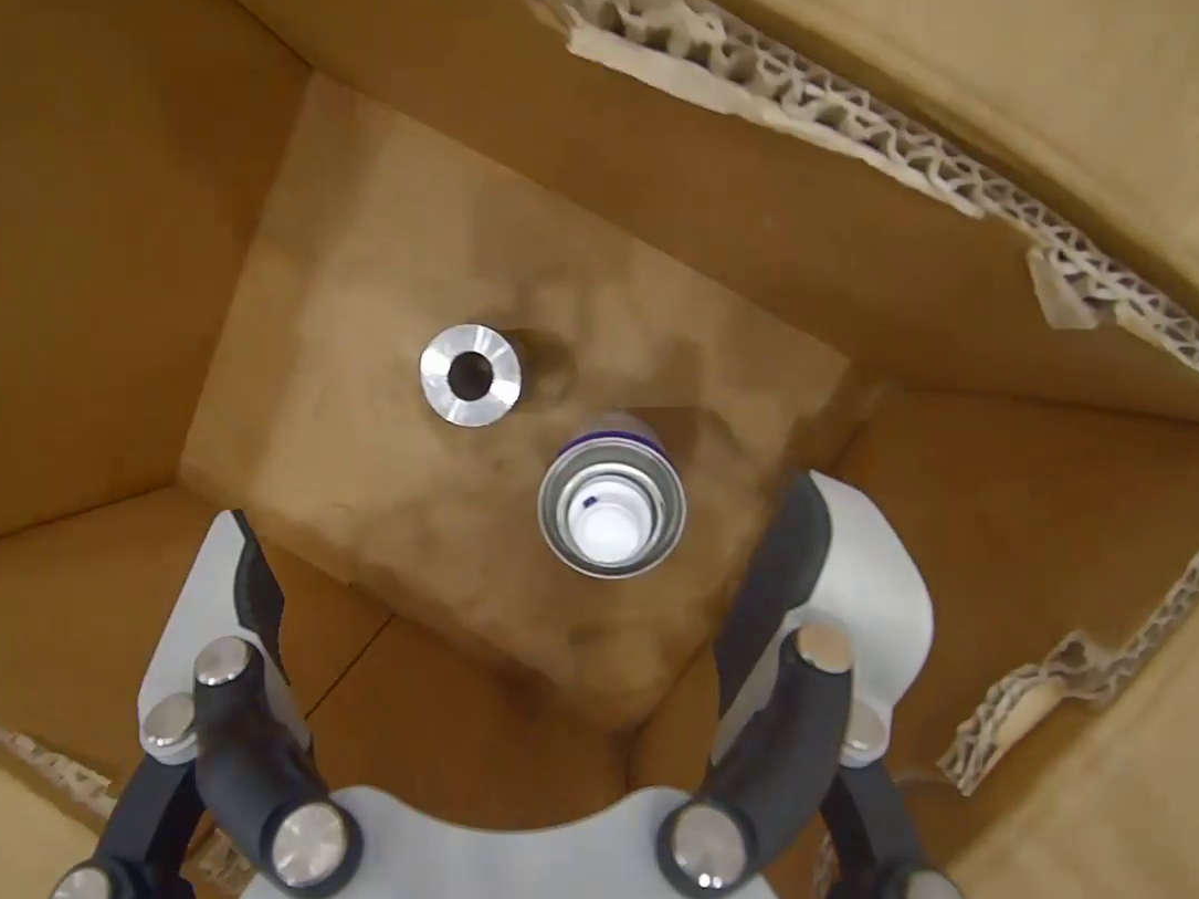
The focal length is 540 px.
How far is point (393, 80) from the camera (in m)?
0.20
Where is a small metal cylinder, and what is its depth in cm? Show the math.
Position in the image: (469, 369)
Opposite edges: (420, 374), (522, 374)
Apparent size = 522 − 420 = 102 px
Physical size ≈ 4.2 cm
Distance from the camera = focal length × physical size / apparent size = 540 × 4.2 / 102 = 22.2 cm
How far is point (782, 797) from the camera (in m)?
0.06
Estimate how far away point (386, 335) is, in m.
0.27
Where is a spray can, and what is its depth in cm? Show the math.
Position in the image: (611, 503)
Opposite edges: (566, 445), (660, 561)
Apparent size = √((660 − 566)² + (561 − 445)²) = 149 px
Physical size ≈ 4.5 cm
Distance from the camera = focal length × physical size / apparent size = 540 × 4.5 / 149 = 16.3 cm
